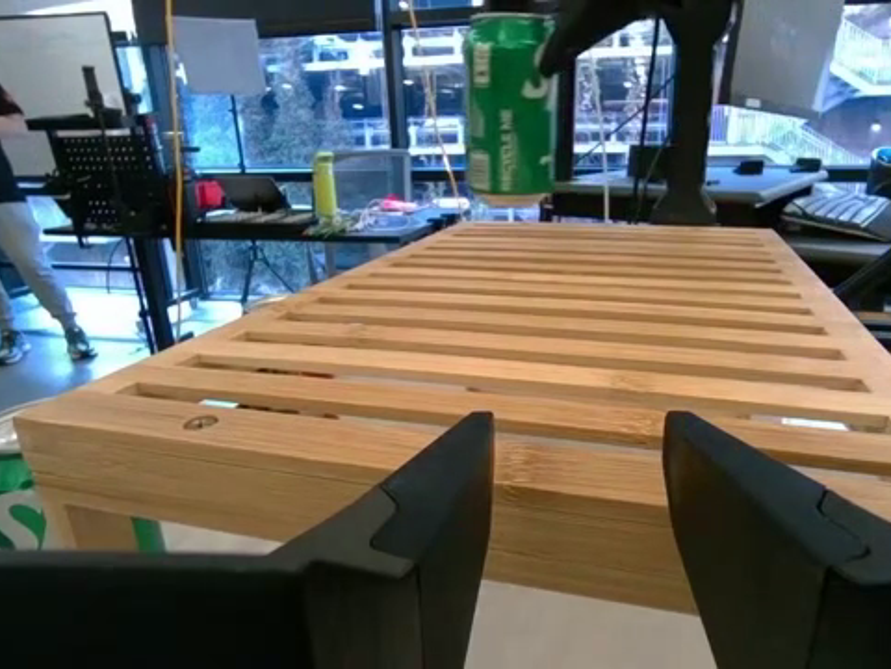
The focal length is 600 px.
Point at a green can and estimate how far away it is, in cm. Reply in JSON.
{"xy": [513, 93], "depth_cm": 38.2}
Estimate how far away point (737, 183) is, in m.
1.200
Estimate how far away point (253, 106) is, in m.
3.486
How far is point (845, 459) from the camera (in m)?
0.135
